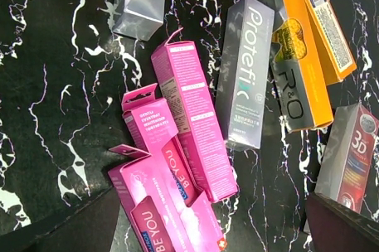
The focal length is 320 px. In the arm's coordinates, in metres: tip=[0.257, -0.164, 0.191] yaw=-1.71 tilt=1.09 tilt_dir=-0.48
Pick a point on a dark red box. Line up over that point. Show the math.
Dark red box: at (351, 159)
Going straight down, the gripper lands at: (109, 198)
Offset right in the picture: about 0.310 m
Offset up in the picture: about 0.057 m
Picture right, in the arm's axes = (cos(yaw), sin(yaw)) = (cos(-1.71), sin(-1.71)) = (-0.139, -0.990)
Picture up, in the arm's axes = (-sin(yaw), cos(yaw)) = (0.990, -0.139)
Move = offset right * picture right + offset up * picture up = 0.310 * (-0.139, -0.990) + 0.057 * (0.990, -0.139) = (0.013, -0.315) m
Target = tip + move = (0.257, -0.164) + (0.013, -0.315) = (0.270, -0.479) m
Length of the move = sqrt(0.013^2 + (-0.315)^2) = 0.315 m
Lined up before the move (within 0.02 m)? 0.315 >= 0.02, so no
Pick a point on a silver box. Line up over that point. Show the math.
Silver box: at (244, 72)
Going straight down, the gripper lands at: (109, 198)
Offset right in the picture: about 0.124 m
Offset up in the picture: about 0.137 m
Picture right, in the arm's axes = (cos(yaw), sin(yaw)) = (cos(-1.71), sin(-1.71)) = (-0.139, -0.990)
Picture up, in the arm's axes = (-sin(yaw), cos(yaw)) = (0.990, -0.139)
Move = offset right * picture right + offset up * picture up = 0.124 * (-0.139, -0.990) + 0.137 * (0.990, -0.139) = (0.118, -0.142) m
Target = tip + move = (0.257, -0.164) + (0.118, -0.142) = (0.375, -0.306) m
Length of the move = sqrt(0.118^2 + (-0.142)^2) = 0.185 m
Lined up before the move (within 0.02 m)? 0.185 >= 0.02, so no
